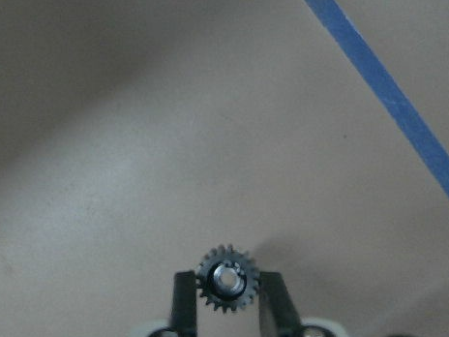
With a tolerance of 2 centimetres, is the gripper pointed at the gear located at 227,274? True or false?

True.

